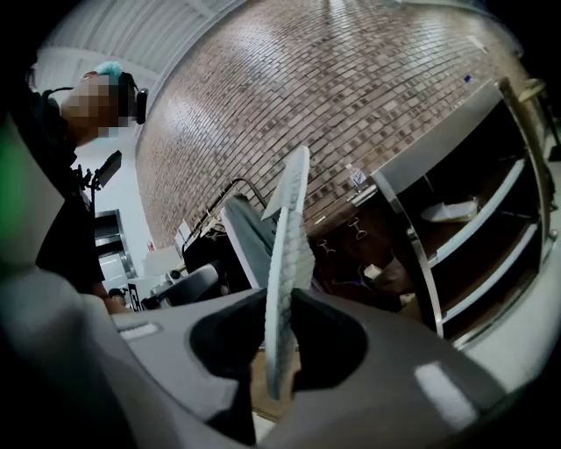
Prompt: Which is further off, pixel (213,157) or pixel (312,173)? Reply in plain English.
Response: Pixel (213,157).

Prompt: Please report the distance between the lens and pixel (401,191). Report lengths in cm. Reply in plain English.
Response: Depth: 24.9 cm.

Prompt: Quick one: depth of pixel (361,222)? Report lengths in cm. Reply in plain English.
Response: That's 32.2 cm.

Prompt: Of pixel (327,162) and pixel (204,276), which is a longer way from the camera? Reply in plain English.
Response: I'd go with pixel (327,162).

Prompt: Compute the depth of pixel (211,224) in camera coordinates. Report lengths in cm. Reply in plain English.
Response: I'd estimate 78.1 cm.

